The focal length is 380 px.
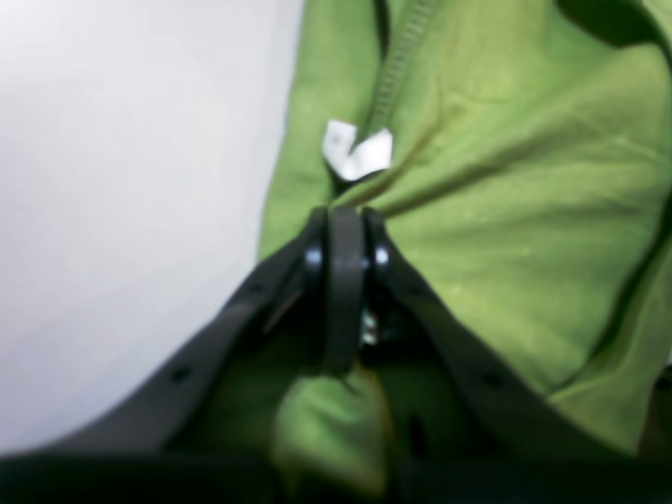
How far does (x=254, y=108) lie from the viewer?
12.5 cm

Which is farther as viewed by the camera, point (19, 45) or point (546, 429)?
point (19, 45)

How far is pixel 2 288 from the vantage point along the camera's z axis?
3.85 inches

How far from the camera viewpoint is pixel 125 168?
109 mm

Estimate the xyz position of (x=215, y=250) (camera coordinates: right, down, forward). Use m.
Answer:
(-0.038, -0.001, 0.121)

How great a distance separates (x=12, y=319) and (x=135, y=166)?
52mm

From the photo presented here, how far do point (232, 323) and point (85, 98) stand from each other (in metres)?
0.08

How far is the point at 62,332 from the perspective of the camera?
0.10 m

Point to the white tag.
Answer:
[359,151]

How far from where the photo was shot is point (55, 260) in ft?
0.34

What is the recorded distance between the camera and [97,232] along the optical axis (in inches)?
4.21

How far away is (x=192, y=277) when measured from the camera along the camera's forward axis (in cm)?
11.8

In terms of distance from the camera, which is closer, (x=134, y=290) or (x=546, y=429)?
(x=546, y=429)

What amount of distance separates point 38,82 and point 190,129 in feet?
0.13

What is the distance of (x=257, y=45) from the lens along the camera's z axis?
0.12 metres

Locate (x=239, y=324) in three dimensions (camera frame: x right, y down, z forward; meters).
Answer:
(-0.019, 0.014, 0.074)

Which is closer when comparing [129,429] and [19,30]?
[129,429]

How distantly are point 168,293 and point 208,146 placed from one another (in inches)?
1.85
